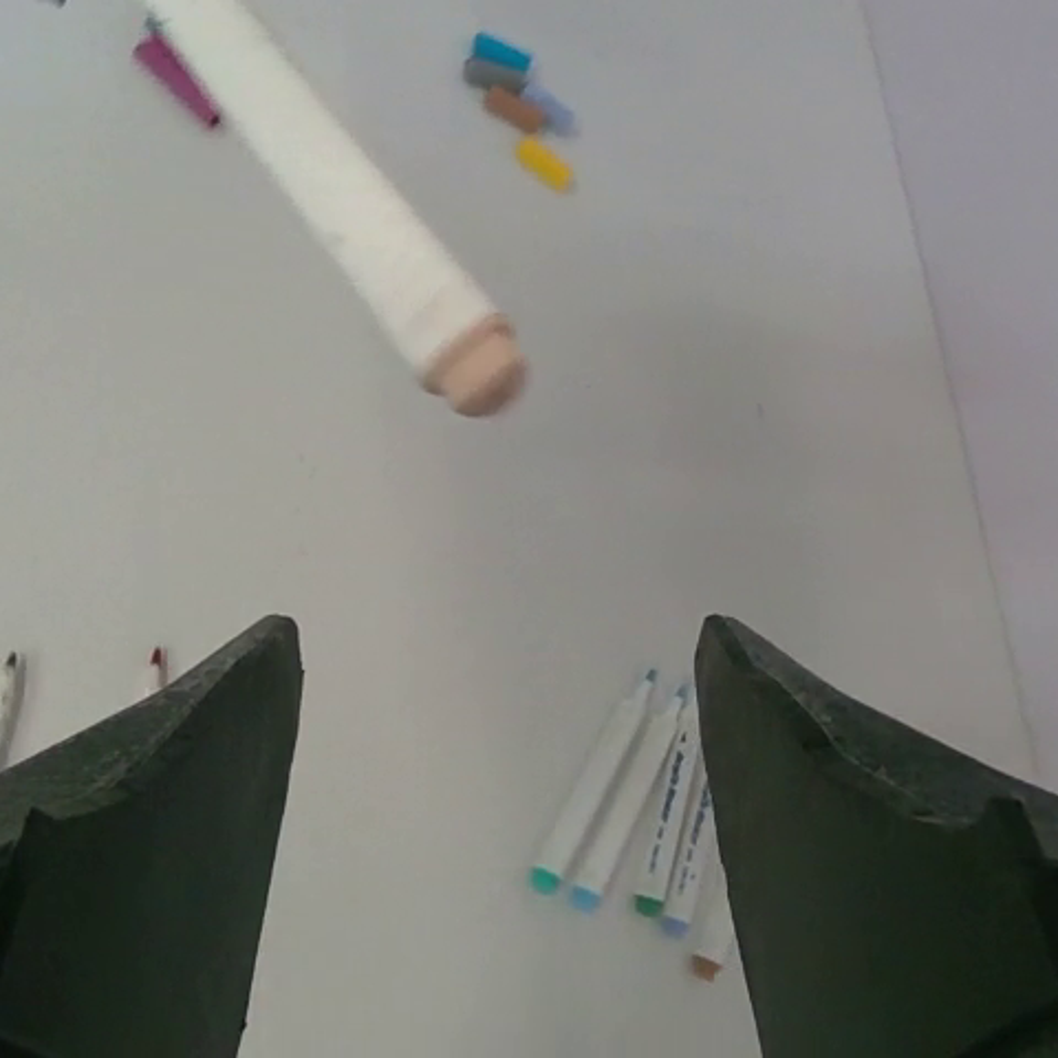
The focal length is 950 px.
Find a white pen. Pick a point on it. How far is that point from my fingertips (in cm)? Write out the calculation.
Where the fingertips would meet: pixel (499, 637), depth ≈ 14.9 cm
White pen: pixel (563, 843), depth ≈ 39.7 cm
Forward = object depth - fingertip depth = 39.7 - 14.9 = 24.8 cm
Right of the fingertips ≈ 2.4 cm
Down from the fingertips ≈ 11.4 cm
Total distance = √(forward² + right² + down²) = √(24.8² + 2.4² + 11.4²) = 27.4 cm
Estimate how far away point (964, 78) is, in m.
0.612
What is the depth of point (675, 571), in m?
0.467
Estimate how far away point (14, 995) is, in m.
0.064
